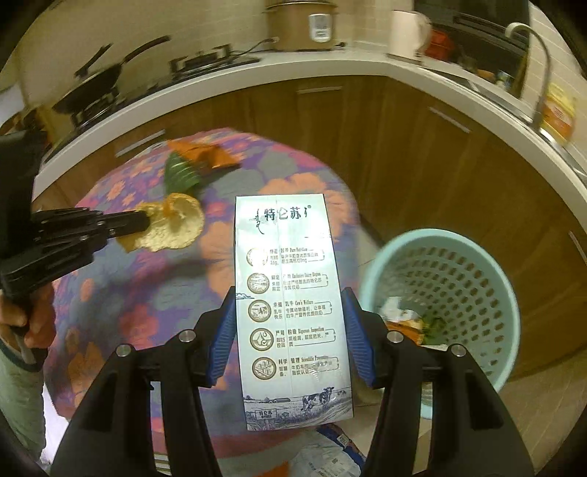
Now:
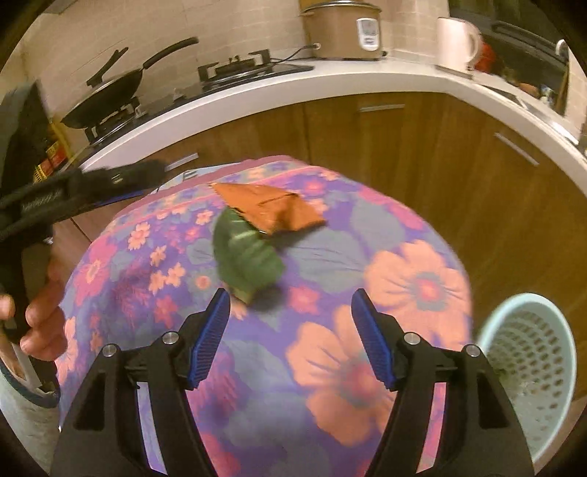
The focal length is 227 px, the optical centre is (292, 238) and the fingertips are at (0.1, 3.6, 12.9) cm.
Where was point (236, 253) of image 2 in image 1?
[172, 175]
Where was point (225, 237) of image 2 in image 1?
[168, 170]
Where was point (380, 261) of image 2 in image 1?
[272, 184]
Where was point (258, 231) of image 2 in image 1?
[186, 162]
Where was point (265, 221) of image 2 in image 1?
[192, 157]
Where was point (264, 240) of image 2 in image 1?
[190, 166]
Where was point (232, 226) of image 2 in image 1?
[172, 161]
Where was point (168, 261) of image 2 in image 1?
[135, 200]
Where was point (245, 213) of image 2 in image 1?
[181, 154]
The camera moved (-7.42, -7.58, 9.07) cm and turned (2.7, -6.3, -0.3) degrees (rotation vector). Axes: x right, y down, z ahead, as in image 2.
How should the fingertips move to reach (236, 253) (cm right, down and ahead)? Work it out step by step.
In image 1: (172, 175)
Lens distortion: too large to triangulate
Depth ≈ 16.4 cm
Right of the camera ≈ -4.2 cm
Down from the camera ≈ 1.1 cm
Offset = (right, down, depth) - fingertips = (-4.2, 1.1, 16.4) - (0.1, 3.6, 12.9) = (-4.3, -2.5, 3.5) cm
Between the fingers? no
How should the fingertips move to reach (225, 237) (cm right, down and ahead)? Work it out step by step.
In image 1: (168, 170)
Lens distortion: too large to triangulate
Depth ≈ 17.4 cm
Right of the camera ≈ -5.3 cm
Down from the camera ≈ -0.1 cm
Offset = (right, down, depth) - fingertips = (-5.3, -0.1, 17.4) - (0.1, 3.6, 12.9) = (-5.4, -3.7, 4.5) cm
Between the fingers? no
